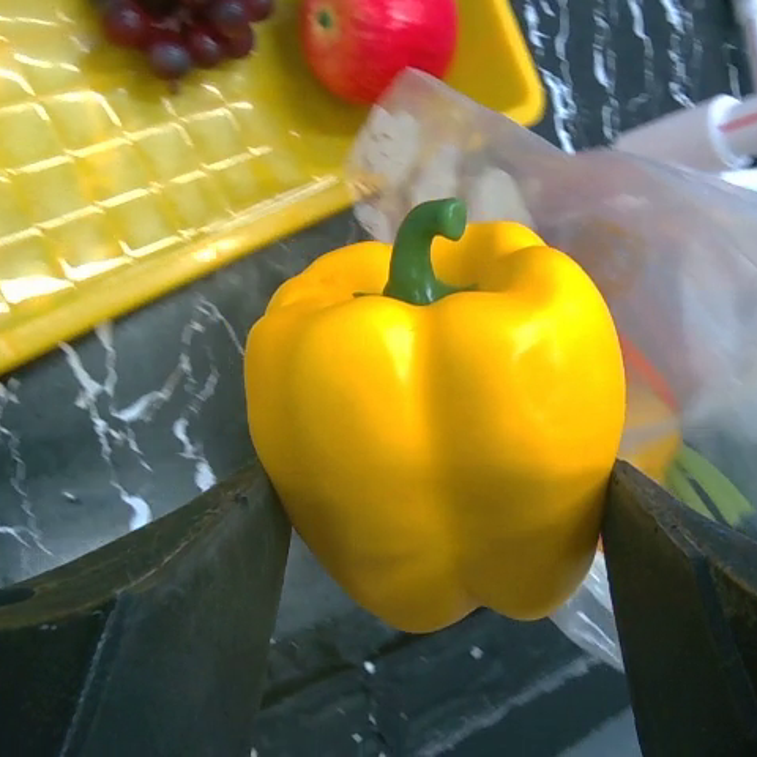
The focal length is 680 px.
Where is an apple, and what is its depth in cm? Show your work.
Position in the image: (368, 38)
Edge pixels: (305, 52), (453, 52)
Size in pixels = 453 − 305 = 148 px
Physical size ≈ 7.7 cm
Depth = focal length × physical size ÷ size in pixels = 680 × 7.7 ÷ 148 = 35.4 cm
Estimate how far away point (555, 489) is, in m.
0.119
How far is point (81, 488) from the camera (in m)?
0.302
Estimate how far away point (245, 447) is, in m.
0.350
